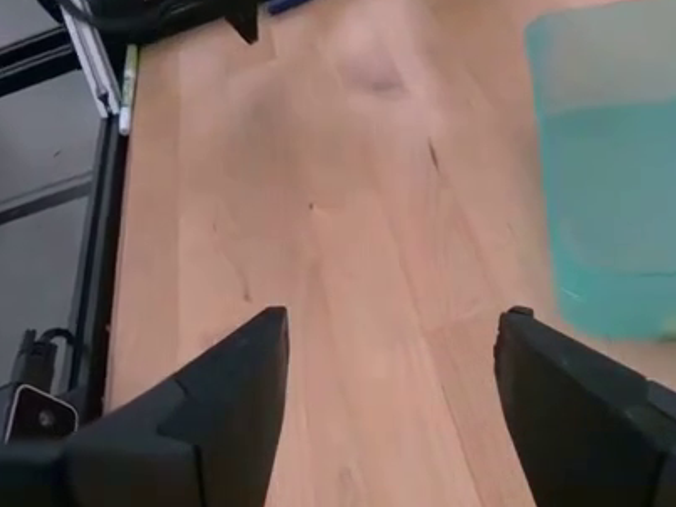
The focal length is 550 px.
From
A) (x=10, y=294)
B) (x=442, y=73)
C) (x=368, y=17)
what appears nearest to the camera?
(x=442, y=73)

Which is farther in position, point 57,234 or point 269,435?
point 57,234

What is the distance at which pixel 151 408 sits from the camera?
0.066m

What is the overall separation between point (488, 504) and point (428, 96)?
27.9cm

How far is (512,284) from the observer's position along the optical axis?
0.959 feet

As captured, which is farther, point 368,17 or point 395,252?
point 368,17

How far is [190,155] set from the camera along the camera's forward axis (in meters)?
0.438

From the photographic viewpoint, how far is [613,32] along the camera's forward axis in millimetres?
314

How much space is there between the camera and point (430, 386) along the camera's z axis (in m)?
0.271

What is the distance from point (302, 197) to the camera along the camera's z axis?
374mm

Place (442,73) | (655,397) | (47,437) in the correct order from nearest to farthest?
(655,397)
(47,437)
(442,73)

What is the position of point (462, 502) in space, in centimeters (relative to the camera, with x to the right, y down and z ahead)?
(5.4, 10.9, 23.7)

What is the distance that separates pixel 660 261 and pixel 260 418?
26.5 centimetres

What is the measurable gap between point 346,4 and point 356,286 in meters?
0.317

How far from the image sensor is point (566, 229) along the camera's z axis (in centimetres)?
30.4

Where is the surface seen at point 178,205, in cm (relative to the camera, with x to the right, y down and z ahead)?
(-11.8, -3.6, 40.6)

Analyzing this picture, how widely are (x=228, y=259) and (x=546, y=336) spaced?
290 mm

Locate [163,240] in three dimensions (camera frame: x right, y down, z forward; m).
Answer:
(-0.124, -0.009, 0.389)

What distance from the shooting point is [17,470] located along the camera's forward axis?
0.034 meters

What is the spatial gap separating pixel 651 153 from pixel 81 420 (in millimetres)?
364

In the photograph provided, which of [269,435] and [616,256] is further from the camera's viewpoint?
[616,256]

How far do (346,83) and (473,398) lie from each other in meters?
0.277

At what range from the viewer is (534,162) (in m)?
0.337
